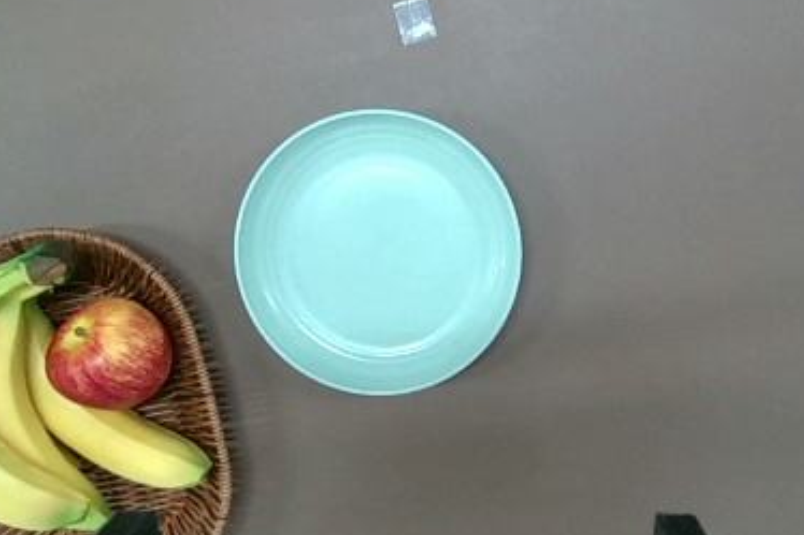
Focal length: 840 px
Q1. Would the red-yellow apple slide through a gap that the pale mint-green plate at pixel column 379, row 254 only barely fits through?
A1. yes

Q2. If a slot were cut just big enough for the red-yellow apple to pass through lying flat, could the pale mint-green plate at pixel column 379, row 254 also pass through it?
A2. no

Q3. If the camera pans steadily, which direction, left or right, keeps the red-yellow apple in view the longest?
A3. left

